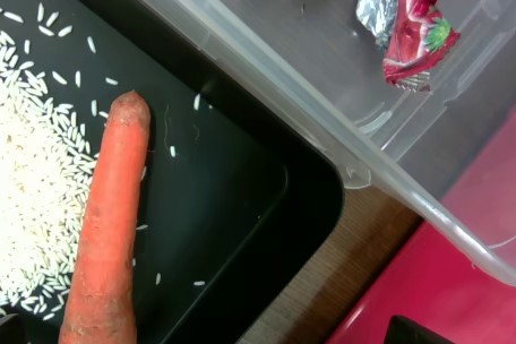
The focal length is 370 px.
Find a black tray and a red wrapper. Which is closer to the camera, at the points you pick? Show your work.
Black tray: pixel (242, 199), depth ≈ 19.7 cm
Red wrapper: pixel (426, 37), depth ≈ 15.7 cm
Comparison: 15.7 < 19.7
Answer: red wrapper
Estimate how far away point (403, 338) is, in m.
0.087
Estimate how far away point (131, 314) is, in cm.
18.2
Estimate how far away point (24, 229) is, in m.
0.180
